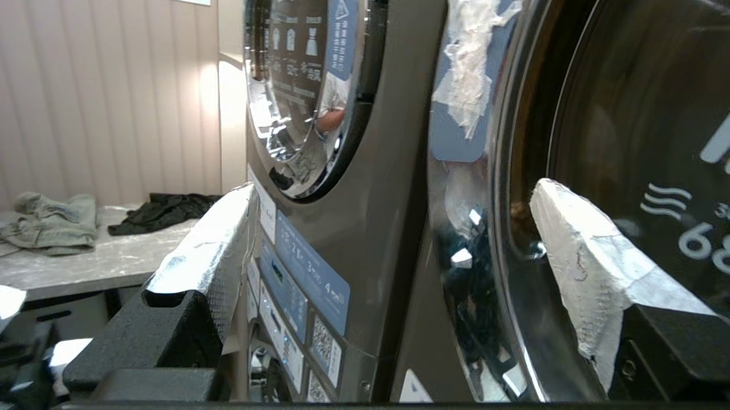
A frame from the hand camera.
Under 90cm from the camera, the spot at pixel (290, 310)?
Yes.
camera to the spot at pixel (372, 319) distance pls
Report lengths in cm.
48.8cm.
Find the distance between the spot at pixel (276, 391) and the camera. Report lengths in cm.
85.0cm.
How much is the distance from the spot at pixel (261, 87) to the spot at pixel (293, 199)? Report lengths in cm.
26.5cm.
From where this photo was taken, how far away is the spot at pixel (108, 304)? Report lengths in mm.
1009mm.
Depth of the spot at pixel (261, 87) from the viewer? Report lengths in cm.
71.4cm.
